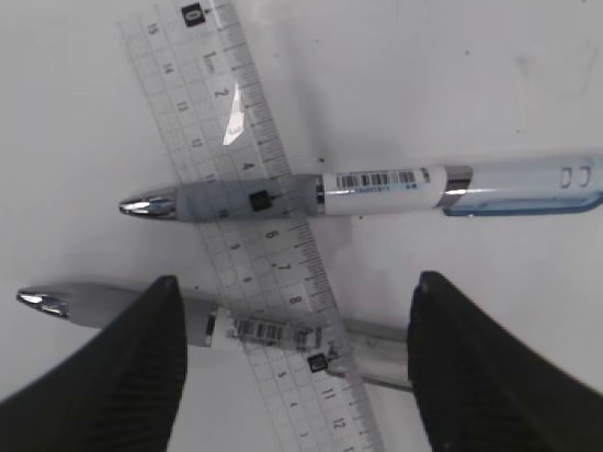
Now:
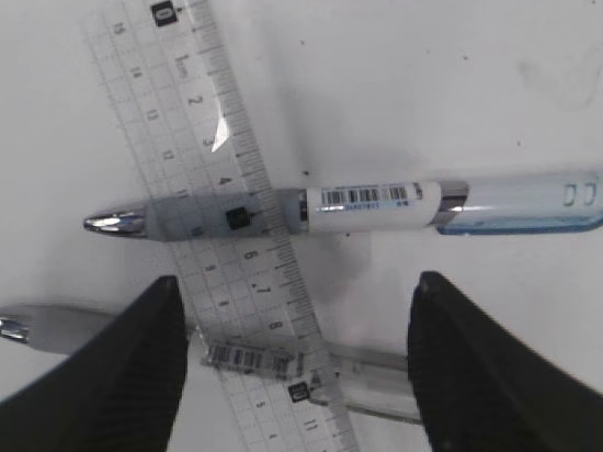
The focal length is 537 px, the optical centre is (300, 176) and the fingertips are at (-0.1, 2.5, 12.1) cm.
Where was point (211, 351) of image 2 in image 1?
[236, 324]
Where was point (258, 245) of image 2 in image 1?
[278, 225]
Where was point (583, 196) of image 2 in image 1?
[579, 179]
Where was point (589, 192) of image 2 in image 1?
[584, 175]
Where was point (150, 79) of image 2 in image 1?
[181, 74]
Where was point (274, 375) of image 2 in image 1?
[294, 347]
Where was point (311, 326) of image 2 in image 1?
[328, 300]
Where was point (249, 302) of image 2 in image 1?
[271, 278]
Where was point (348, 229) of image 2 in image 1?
[361, 212]
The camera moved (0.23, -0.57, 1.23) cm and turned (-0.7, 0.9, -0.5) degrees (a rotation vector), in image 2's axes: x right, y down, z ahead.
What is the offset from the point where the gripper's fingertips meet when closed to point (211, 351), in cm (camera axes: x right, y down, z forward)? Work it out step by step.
Match in image 1: (236, 324)
Lens distortion: small
With the camera's turn undone = (236, 324) rotated by (0.7, -0.9, 0.5) degrees = (226, 317)
Parallax in y = 317 - 351 = -34 px
Pixels from centre = 317 - 176 = 141 px
Depth = (focal length · move down - pixels from centre · move ahead) / parallax = (537 · (-0.57) - 141 · 1.23) / (-34) = (-306.09 - 173.43) / (-34) = -479.52 / (-34) = 14.1 cm
Right of the camera = (x - centre x) · depth / focal length = (211 - 300) · 14.1 / 537 = -2.3 cm
Down from the camera = (y - centre y) · depth / focal length = (351 - 176) · 14.1 / 537 = 4.6 cm
Offset = (right, down, depth) - fingertips = (-2.3, 4.6, 14.1) - (-0.1, 2.5, 12.1) = (-2.2, 2.1, 2.0) cm
Between the fingers? no
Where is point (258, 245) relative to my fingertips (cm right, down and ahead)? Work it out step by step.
Match in image 1: (278, 225)
Lens distortion: small
With the camera's turn undone = (278, 225) rotated by (0.7, -0.9, 0.5) degrees = (269, 218)
Parallax in y = 218 - 245 = -27 px
Pixels from centre = 218 - 176 = 42 px
Depth = (focal length · move down - pixels from centre · move ahead) / parallax = (537 · (-0.57) - 42 · 1.23) / (-27) = (-306.09 - 51.66) / (-27) = -357.75 / (-27) = 13.2 cm
Right of the camera = (x - centre x) · depth / focal length = (258 - 300) · 13.2 / 537 = -1.0 cm
Down from the camera = (y - centre y) · depth / focal length = (245 - 176) · 13.2 / 537 = 1.7 cm
Offset = (right, down, depth) - fingertips = (-1.0, 1.7, 13.2) - (-0.1, 2.5, 12.1) = (-0.9, -0.8, 1.1) cm
Between the fingers? maybe
